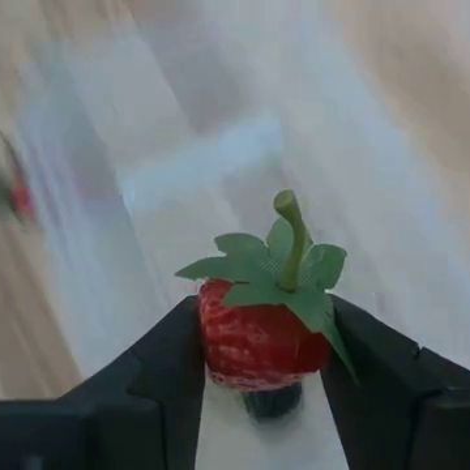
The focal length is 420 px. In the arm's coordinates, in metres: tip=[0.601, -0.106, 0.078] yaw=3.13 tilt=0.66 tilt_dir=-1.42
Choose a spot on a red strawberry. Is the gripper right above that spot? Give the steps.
Red strawberry: at (257, 342)
Going straight down, the gripper lands at: (260, 309)
Gap right in the picture ≈ 0.000 m
Gap up in the picture ≈ -0.010 m
Picture right, in the arm's axes = (cos(yaw), sin(yaw)) = (cos(3.13), sin(3.13)) = (-1.000, 0.012)
Picture up, in the arm's axes = (-sin(yaw), cos(yaw)) = (-0.012, -1.000)
Move = gap right × picture right + gap up × picture up = 0.000 × (-1.000, 0.012) + (-0.010) × (-0.012, -1.000) = (0.000, 0.010) m
Target = tip + move = (0.601, -0.106) + (0.000, 0.010) = (0.601, -0.096) m
Length of the move = √(0.000² + 0.010²) = 0.010 m
Lined up (within 0.02 m)? 0.010 < 0.02, so yes
